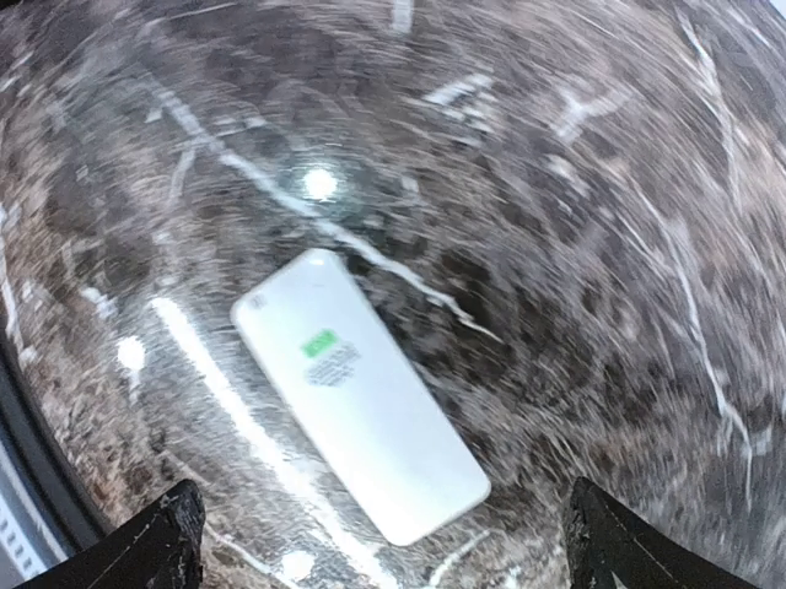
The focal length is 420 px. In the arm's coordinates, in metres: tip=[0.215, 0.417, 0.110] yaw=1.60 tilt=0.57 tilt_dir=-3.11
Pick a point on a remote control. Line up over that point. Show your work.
Remote control: pixel (362, 393)
Going straight down, the gripper lands at: (385, 438)
Error right in the picture ~ -0.010 m
Error up in the picture ~ 0.020 m
Picture right, in the arm's axes = (cos(yaw), sin(yaw)) = (cos(1.60), sin(1.60)) = (-0.029, 1.000)
Picture up, in the arm's axes = (-sin(yaw), cos(yaw)) = (-1.000, -0.029)
Move = error right * picture right + error up * picture up = -0.010 * (-0.029, 1.000) + 0.020 * (-1.000, -0.029) = (-0.020, -0.011) m
New position = tip + move = (0.215, 0.417) + (-0.020, -0.011) = (0.195, 0.406) m
Length of the move = sqrt((-0.020)**2 + (-0.011)**2) = 0.023 m
Lined up already (within 0.02 m)? 0.023 >= 0.02, so no
